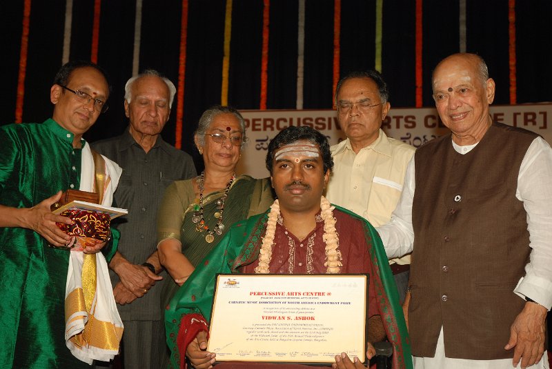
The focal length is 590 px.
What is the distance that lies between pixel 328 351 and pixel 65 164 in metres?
1.79

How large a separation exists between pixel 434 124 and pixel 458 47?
111 cm

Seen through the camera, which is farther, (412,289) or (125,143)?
(125,143)

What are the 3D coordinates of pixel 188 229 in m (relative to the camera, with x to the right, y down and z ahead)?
(-0.51, 0.26, 3.46)

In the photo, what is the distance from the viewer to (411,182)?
3145 millimetres

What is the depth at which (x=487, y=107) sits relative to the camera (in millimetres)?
2918

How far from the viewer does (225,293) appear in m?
2.55

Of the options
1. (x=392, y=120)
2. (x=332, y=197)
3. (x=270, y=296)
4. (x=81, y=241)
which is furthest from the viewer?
(x=392, y=120)

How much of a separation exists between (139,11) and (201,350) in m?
6.36

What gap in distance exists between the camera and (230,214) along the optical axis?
3.50 m

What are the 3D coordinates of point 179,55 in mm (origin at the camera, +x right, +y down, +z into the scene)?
(-1265, -1683, 7734)

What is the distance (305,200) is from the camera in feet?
9.50

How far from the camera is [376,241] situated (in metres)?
2.85

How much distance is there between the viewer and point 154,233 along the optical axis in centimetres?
386

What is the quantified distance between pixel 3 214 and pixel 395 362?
200 centimetres

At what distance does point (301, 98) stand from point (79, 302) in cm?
495

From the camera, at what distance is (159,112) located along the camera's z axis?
415 centimetres

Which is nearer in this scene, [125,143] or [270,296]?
[270,296]

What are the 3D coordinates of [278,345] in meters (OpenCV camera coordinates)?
(0.01, 0.65, 2.40)

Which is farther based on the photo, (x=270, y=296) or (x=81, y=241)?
(x=81, y=241)

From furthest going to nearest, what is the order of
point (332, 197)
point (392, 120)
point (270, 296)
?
point (392, 120) > point (332, 197) > point (270, 296)

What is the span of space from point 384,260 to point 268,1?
18.3 feet

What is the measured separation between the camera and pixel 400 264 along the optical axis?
3.41 metres
